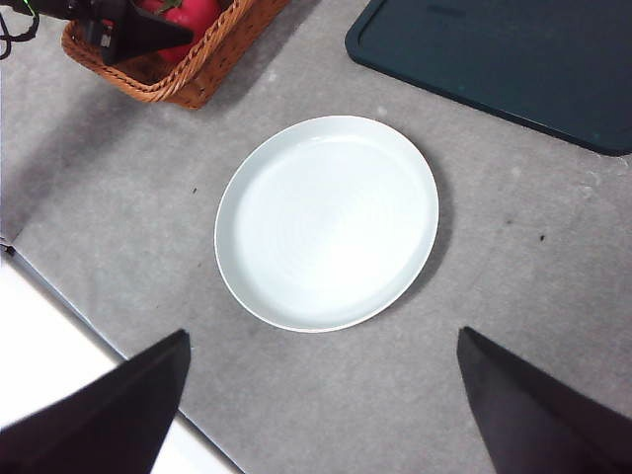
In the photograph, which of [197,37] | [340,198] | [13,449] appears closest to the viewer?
[13,449]

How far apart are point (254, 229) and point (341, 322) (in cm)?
11.6

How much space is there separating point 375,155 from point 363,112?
0.051 meters

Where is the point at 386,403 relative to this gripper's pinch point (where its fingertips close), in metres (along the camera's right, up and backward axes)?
(0.042, -0.086, -0.186)

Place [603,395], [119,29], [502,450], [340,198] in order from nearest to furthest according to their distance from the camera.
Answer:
[502,450] → [603,395] → [340,198] → [119,29]

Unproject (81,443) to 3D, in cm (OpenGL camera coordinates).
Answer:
(-4.2, -3.6, -7.7)

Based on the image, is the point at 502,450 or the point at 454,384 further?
the point at 454,384

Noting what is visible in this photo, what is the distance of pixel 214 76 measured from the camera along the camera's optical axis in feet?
1.478

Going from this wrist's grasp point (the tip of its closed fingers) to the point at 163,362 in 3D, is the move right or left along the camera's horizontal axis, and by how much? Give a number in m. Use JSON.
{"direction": "left", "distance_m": 0.038}

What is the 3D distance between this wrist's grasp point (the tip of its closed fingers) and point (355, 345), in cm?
21.3

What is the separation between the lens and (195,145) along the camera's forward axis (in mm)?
446

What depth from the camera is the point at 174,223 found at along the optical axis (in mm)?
419

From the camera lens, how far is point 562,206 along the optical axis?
320mm

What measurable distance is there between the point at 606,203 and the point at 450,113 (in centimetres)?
13.6

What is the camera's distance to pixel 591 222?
311 mm

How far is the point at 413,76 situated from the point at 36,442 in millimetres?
380

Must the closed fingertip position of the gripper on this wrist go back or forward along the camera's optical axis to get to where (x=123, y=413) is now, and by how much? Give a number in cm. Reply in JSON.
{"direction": "back", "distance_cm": 3.4}

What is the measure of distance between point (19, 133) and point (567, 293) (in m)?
0.602

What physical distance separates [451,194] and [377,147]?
7.4 cm

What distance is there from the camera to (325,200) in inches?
14.77

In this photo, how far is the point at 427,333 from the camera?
31.7 cm

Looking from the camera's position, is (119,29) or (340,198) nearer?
(340,198)

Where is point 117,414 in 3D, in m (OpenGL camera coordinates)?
(-0.040, -0.035, -0.087)

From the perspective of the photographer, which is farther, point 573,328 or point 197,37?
point 197,37

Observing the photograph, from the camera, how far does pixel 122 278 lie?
0.413 metres

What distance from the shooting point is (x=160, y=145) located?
46.0 cm

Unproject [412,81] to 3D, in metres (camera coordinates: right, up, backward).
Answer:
(0.077, 0.135, -0.391)
